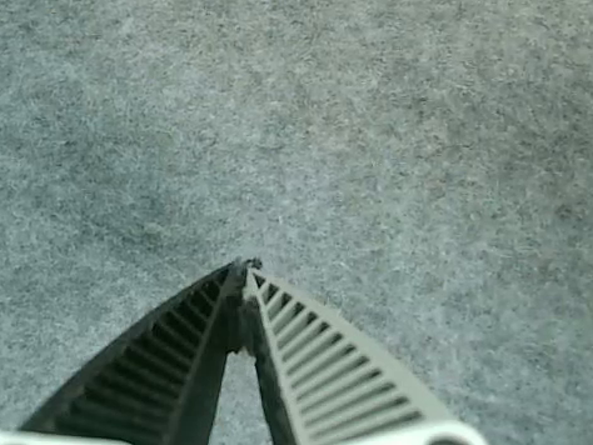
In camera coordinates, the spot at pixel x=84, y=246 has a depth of 193 millimeters.
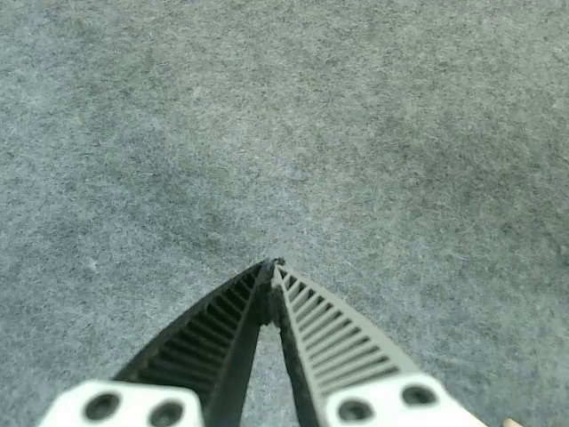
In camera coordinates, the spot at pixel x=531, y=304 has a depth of 199 millimeters.
